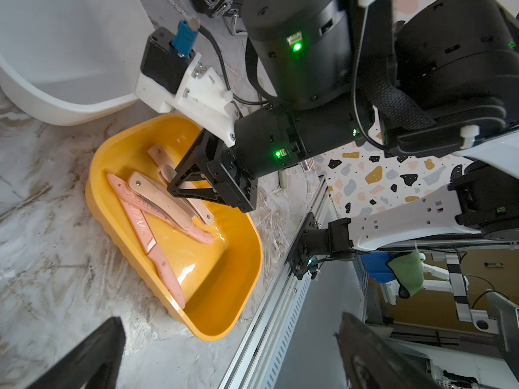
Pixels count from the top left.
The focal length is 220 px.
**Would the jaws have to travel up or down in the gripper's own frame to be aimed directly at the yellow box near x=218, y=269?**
Down.

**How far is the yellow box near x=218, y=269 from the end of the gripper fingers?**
Approximately 25.2 centimeters.

